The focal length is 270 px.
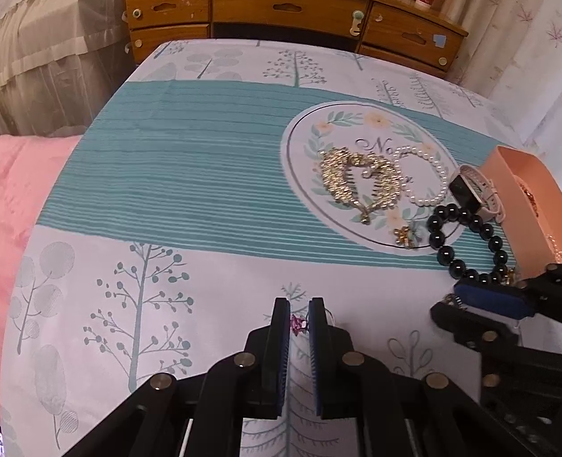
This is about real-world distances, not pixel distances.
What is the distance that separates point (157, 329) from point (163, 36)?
1.01 meters

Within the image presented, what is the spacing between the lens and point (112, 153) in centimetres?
23.2

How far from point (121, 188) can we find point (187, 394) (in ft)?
0.66

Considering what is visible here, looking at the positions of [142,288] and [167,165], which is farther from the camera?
[167,165]

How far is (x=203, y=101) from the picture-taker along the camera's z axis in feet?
0.92

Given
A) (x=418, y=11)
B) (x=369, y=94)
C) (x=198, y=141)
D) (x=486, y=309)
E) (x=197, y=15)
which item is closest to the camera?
(x=486, y=309)

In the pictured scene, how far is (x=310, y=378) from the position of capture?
0.15m

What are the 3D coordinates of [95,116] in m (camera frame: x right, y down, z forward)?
(-0.783, -0.461, 0.879)

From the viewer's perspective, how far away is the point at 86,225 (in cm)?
18.9

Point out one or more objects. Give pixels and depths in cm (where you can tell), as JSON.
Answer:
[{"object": "pink stone", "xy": [297, 324], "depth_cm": 16.8}, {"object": "wooden dresser", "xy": [289, 8], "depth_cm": 65.0}, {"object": "curtain", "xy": [552, 39]}]

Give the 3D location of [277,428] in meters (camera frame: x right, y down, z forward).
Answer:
(-0.004, 0.119, 0.132)

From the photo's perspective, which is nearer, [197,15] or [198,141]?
[198,141]

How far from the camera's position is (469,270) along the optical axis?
0.18 metres

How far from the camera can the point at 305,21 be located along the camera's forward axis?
0.68 meters

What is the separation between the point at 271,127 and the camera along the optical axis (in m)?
0.26

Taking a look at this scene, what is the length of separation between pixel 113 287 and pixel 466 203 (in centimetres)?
31.5

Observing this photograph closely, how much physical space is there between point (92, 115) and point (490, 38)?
4.789 feet

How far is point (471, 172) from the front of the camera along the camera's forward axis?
24.7 centimetres
